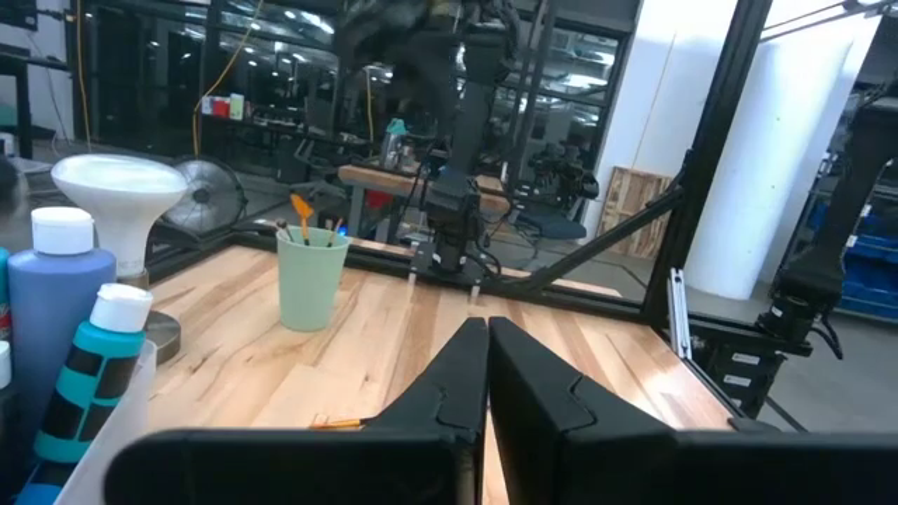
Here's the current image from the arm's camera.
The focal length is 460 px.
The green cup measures 6.6 cm across.
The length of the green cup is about 12.2 cm.
